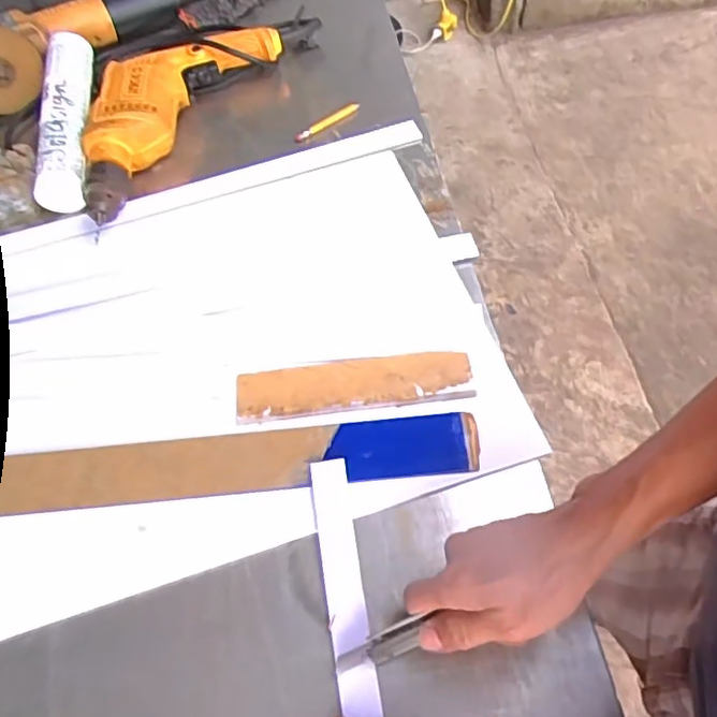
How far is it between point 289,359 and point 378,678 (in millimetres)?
262

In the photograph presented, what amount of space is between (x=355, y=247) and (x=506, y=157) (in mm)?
1275

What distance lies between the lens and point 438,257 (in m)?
0.613

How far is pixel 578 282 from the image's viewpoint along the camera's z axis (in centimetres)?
153.2

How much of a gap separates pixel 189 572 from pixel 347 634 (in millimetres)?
126

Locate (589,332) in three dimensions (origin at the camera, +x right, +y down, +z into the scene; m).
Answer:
(0.527, -0.060, 1.454)

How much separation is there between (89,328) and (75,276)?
0.229 feet

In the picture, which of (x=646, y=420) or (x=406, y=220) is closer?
(x=406, y=220)

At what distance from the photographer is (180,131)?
2.383 ft

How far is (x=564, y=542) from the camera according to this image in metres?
0.379

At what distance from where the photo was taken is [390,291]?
0.604m

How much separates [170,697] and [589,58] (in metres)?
2.110

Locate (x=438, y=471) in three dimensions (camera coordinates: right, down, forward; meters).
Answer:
(0.063, 0.089, 0.500)

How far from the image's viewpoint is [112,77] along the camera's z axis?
0.681m

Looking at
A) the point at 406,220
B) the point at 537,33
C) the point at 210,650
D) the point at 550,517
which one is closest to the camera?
the point at 550,517

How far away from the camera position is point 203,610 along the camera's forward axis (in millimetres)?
462

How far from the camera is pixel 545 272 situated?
154.7 centimetres

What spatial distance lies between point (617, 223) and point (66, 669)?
60.83 inches

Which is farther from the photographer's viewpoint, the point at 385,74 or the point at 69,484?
the point at 385,74

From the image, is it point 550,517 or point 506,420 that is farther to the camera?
point 506,420

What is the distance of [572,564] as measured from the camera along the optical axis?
374 millimetres

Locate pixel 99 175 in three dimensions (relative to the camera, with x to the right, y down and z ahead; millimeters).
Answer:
(-252, -178, 622)

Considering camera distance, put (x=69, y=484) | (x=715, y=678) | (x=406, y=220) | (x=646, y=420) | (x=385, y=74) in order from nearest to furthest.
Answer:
(x=715, y=678) < (x=69, y=484) < (x=406, y=220) < (x=385, y=74) < (x=646, y=420)
